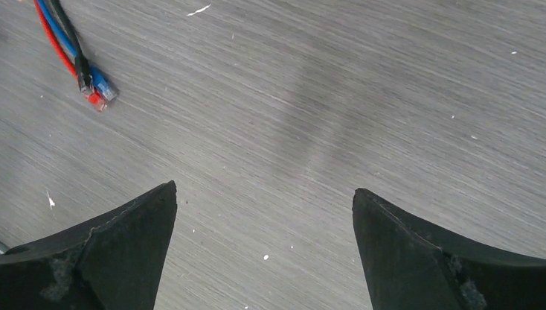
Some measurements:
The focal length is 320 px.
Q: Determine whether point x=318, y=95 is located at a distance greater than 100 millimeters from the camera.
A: yes
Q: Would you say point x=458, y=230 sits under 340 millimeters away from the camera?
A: yes
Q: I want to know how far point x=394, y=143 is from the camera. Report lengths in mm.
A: 264 millimeters
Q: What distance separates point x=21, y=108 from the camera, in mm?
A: 377 millimeters
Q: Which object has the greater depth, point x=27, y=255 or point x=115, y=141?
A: point x=115, y=141
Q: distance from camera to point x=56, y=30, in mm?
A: 339 millimeters
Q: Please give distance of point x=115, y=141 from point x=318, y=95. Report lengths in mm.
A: 223 millimeters
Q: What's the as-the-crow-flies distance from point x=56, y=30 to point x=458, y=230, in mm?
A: 437 millimeters
